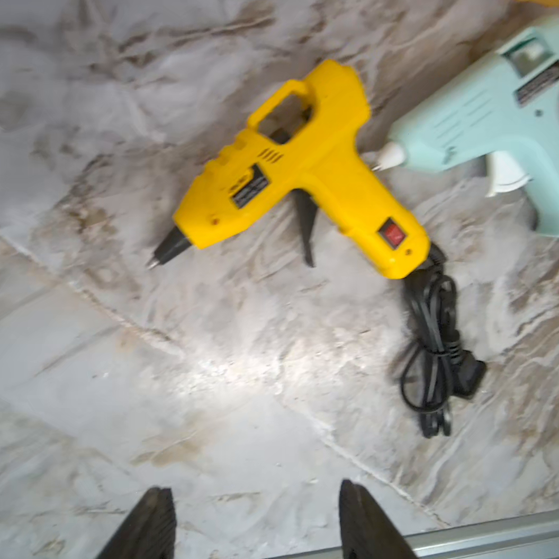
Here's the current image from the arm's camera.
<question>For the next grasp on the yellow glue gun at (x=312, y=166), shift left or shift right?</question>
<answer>It's right for the yellow glue gun at (x=312, y=166).</answer>
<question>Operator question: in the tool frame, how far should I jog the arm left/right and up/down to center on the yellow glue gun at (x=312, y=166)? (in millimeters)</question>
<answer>The alignment correction needed for the yellow glue gun at (x=312, y=166) in gripper coordinates is 26 millimeters right and 65 millimeters up.</answer>
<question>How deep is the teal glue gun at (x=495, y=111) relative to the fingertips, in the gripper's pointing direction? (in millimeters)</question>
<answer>The teal glue gun at (x=495, y=111) is 134 millimeters ahead.</answer>
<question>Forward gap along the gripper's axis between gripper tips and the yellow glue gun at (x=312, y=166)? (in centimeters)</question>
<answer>The yellow glue gun at (x=312, y=166) is 12.1 centimeters ahead.</answer>
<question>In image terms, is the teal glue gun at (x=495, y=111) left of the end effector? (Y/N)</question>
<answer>N.</answer>
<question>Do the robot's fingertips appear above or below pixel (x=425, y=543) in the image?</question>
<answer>The robot's fingertips appear above pixel (x=425, y=543) in the image.</answer>
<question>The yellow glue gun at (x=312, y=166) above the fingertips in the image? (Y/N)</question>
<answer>Y.</answer>
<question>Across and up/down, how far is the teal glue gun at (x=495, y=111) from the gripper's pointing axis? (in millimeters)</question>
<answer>In the gripper frame, pointing the fingers straight at the teal glue gun at (x=495, y=111) calls for a shift of 117 millimeters right and 88 millimeters up.</answer>
